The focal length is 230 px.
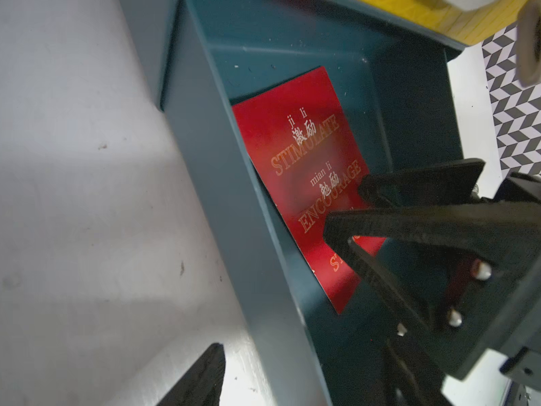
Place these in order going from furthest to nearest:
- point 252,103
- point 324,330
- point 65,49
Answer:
point 324,330
point 252,103
point 65,49

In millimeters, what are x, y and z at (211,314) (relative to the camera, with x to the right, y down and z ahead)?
(-30, 56, 120)

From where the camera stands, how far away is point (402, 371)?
0.227 feet

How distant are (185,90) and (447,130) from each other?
7.70 inches

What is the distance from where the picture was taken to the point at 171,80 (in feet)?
0.296

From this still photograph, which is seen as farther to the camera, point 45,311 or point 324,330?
point 324,330

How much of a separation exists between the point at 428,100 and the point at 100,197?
228 mm

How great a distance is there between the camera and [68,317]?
0.301ft

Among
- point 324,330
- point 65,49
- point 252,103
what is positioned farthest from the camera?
point 324,330

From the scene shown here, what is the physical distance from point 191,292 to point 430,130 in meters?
0.212

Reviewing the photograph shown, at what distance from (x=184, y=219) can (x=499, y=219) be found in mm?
128

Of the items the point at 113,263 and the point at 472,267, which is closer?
the point at 472,267

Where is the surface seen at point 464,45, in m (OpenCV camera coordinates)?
(0.143, -0.108, 0.162)

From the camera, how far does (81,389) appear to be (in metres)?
0.091

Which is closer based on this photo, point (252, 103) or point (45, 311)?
point (45, 311)

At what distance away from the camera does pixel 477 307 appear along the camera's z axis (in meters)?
0.077

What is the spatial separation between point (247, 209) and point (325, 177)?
100mm

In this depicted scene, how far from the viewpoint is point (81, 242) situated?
0.316ft

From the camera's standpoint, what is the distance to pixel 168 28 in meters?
0.073

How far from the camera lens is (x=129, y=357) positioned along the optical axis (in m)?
0.100

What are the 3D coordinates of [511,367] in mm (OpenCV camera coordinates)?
(99, 63, 83)

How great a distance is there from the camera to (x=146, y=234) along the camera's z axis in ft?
0.357
